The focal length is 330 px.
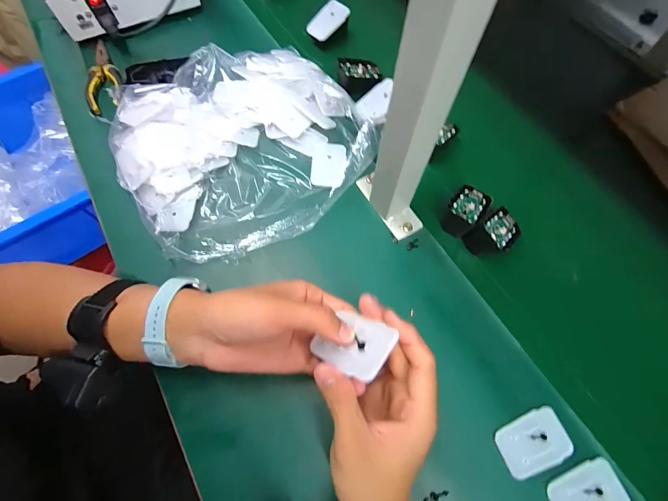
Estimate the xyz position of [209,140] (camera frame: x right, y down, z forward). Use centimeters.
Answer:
(-16.4, -14.4, 43.3)

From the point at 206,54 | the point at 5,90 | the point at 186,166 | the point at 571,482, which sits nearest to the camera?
the point at 571,482

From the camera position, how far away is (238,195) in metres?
0.427

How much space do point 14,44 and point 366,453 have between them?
1.607 metres

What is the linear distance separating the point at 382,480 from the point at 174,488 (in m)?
0.326

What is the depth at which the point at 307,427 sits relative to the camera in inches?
13.72

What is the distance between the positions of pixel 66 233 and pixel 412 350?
66.6cm

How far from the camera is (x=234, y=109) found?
0.452 meters

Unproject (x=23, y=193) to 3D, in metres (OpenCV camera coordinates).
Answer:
(-0.561, -0.103, 0.595)

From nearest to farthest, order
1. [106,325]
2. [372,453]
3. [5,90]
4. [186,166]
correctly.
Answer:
1. [372,453]
2. [106,325]
3. [186,166]
4. [5,90]

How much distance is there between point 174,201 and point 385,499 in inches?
14.68

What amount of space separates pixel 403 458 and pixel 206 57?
520 mm

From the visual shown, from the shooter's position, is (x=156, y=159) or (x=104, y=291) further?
(x=156, y=159)

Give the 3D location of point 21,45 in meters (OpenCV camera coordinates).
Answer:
(-1.031, -0.675, 1.086)

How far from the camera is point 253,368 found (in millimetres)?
271

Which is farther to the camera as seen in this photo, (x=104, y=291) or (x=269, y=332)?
(x=104, y=291)

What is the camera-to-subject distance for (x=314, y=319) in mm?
238

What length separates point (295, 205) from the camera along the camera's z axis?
16.31 inches

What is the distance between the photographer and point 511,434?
321 mm

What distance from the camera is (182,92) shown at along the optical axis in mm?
459

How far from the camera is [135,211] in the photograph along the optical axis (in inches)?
18.08

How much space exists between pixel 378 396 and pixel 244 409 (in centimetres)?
16.4
